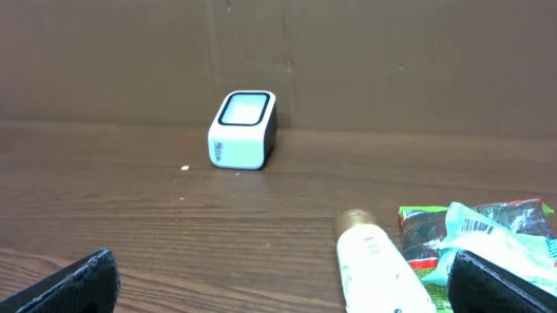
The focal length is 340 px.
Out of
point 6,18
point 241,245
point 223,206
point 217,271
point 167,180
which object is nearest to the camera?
point 217,271

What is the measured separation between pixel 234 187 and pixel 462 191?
1.000ft

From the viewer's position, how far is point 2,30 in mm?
763

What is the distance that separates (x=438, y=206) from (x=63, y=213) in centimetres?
48.8

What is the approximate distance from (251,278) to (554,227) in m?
0.33

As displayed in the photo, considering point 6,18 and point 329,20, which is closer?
point 329,20

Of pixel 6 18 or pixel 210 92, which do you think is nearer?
pixel 210 92

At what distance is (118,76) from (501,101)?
0.74 meters

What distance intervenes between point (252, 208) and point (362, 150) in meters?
0.22

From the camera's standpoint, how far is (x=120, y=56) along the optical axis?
2.326 feet

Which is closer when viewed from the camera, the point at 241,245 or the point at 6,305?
the point at 6,305

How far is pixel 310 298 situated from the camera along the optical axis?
0.31m

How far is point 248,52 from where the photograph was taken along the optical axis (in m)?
0.63

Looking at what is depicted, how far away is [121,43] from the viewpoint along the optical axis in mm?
695

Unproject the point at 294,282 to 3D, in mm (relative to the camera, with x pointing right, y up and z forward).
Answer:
(16, -121, 331)

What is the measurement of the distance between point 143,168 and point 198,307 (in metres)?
0.31

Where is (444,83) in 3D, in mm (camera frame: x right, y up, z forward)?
(274, 120, 555)

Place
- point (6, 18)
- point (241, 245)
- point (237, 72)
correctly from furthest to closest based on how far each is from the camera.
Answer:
point (6, 18) → point (237, 72) → point (241, 245)

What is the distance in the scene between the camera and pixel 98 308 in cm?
8.8

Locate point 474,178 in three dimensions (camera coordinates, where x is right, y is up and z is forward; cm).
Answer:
(26.6, -3.0, 46.1)

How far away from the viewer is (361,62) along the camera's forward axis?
0.58 metres

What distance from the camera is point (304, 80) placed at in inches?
24.49

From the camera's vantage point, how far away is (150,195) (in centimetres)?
48.8
